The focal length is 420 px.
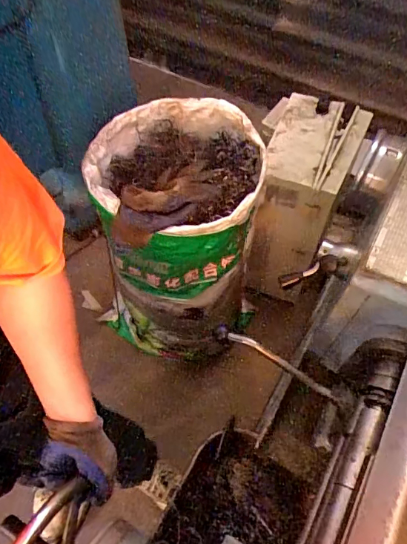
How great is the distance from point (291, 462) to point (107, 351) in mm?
650

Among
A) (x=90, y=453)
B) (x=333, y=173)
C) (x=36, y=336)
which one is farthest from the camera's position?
(x=333, y=173)

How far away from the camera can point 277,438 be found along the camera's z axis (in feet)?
2.76

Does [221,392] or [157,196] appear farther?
[221,392]

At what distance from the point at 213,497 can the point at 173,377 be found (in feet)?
1.47

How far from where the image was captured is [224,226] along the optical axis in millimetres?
798

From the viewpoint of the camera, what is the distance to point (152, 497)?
106.6cm

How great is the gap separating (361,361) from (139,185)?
51.7 centimetres

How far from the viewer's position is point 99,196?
752mm

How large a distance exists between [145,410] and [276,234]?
638 millimetres

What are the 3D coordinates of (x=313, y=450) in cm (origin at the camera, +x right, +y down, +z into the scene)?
(20.8, 33.8, 80.5)

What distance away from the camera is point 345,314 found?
2.004 ft

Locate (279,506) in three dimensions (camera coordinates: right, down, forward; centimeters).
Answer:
(14.4, 44.7, 80.7)

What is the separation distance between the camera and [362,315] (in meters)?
0.59

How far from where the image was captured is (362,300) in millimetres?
564

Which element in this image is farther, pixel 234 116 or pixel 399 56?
pixel 399 56

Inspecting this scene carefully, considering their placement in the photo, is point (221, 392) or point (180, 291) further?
point (221, 392)

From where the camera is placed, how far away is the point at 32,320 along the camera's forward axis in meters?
0.43

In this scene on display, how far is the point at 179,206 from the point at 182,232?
0.05 m

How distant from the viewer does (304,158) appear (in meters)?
1.07

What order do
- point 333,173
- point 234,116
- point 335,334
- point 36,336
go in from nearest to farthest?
point 36,336
point 335,334
point 234,116
point 333,173

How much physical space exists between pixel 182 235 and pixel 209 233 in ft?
0.17

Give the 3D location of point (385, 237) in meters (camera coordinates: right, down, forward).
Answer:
(0.240, -0.046, 0.564)
